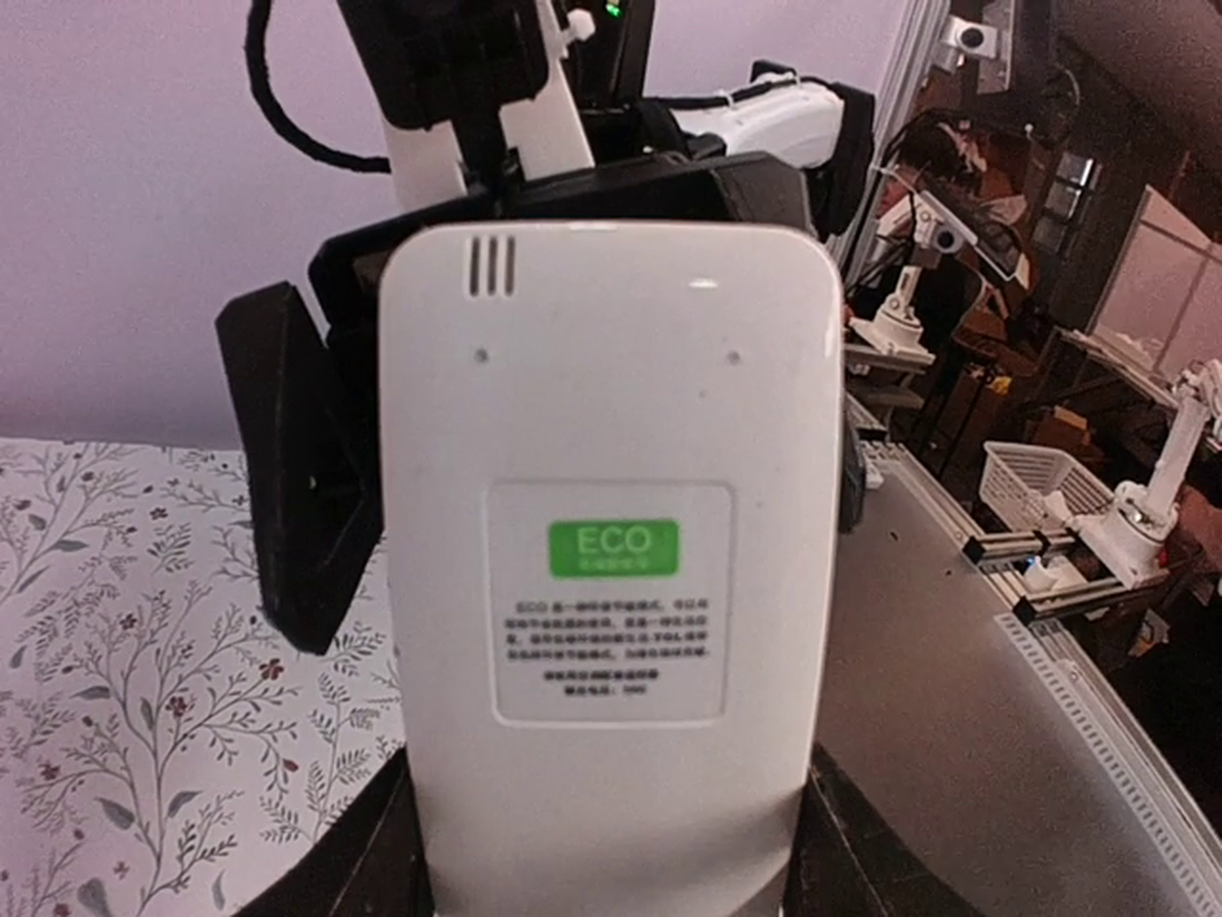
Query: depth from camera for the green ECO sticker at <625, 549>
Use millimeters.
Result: 75
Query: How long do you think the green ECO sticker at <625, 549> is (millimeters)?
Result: 15
